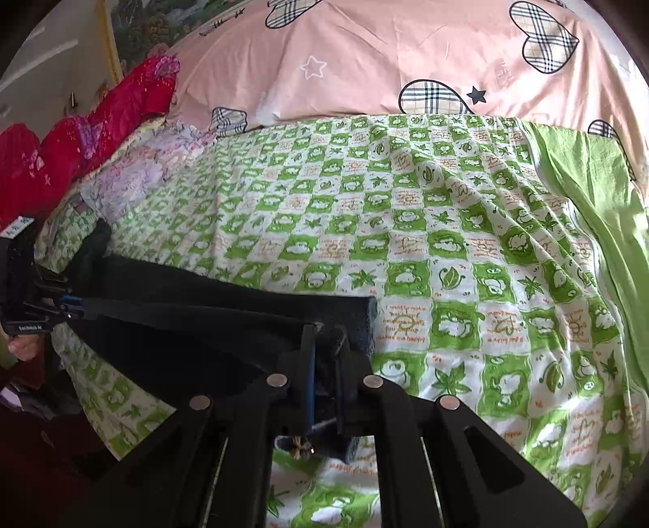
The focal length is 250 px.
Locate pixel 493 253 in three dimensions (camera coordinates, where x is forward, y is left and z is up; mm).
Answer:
(201, -166, 15)

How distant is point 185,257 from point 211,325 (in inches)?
6.66

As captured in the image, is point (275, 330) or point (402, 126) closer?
point (275, 330)

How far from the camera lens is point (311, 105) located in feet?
1.560

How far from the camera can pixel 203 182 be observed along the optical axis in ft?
1.576

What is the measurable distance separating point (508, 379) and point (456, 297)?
0.078m

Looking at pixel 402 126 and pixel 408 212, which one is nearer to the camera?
pixel 408 212

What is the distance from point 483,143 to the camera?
331mm

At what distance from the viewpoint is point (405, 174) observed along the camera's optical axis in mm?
340

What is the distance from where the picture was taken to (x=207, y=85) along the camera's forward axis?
20.37 inches

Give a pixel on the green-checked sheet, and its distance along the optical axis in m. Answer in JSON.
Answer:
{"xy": [406, 228], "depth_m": 0.260}

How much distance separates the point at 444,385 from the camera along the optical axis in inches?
5.05

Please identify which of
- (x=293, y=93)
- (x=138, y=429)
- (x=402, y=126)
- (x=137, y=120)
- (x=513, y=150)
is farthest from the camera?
(x=137, y=120)

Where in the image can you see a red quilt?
(93, 126)

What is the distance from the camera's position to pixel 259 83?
1.586 ft

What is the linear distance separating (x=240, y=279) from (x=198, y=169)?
1.484ft

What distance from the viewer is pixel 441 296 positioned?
0.180 metres

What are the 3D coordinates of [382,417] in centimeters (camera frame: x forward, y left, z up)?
(6.4, -1.8, -4.5)

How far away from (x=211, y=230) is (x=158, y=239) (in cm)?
12.9
